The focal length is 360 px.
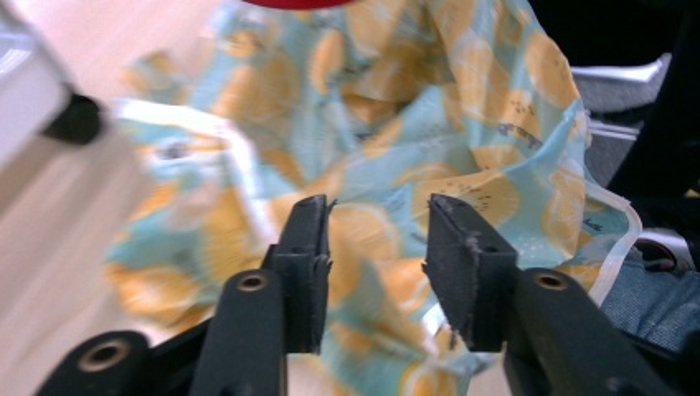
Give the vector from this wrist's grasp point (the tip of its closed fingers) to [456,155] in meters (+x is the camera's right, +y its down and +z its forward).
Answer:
(0.050, -0.031, 0.086)

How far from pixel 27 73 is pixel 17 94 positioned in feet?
0.043

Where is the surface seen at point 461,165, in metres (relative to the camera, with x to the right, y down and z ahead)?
(0.062, -0.018, 0.199)

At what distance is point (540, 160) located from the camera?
0.154m

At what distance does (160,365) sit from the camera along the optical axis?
6.1 cm

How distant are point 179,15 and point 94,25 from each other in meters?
0.076

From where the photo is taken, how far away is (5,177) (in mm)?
239

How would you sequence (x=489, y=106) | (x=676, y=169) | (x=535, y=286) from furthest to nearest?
(x=676, y=169), (x=489, y=106), (x=535, y=286)

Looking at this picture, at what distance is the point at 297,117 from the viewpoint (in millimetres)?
222

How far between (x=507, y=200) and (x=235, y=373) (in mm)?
137

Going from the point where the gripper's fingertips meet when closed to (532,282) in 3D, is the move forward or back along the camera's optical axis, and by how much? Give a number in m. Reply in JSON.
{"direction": "back", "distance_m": 0.051}

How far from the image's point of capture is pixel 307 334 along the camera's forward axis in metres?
0.075

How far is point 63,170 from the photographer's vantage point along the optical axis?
243 millimetres

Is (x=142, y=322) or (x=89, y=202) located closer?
(x=142, y=322)

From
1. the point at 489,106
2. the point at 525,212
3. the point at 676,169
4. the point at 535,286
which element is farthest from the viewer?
the point at 676,169

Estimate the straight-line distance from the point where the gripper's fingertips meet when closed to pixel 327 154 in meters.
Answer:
0.115

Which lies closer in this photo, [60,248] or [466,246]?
[466,246]

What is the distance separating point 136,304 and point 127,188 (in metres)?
0.112

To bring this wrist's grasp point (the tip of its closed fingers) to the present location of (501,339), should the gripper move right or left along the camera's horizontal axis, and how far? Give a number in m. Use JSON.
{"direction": "right", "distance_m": 0.020}

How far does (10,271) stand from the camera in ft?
0.673

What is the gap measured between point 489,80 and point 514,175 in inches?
2.62

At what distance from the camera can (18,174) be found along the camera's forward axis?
24.0 centimetres

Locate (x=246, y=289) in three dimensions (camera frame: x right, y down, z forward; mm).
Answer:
(-19, 17, 66)

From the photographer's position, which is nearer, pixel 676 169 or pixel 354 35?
pixel 354 35

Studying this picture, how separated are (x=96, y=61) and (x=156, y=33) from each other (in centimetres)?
5.6

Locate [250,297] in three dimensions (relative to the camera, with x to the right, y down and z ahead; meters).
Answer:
(-0.018, 0.018, 0.063)

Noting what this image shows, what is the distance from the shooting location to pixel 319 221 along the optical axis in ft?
0.292
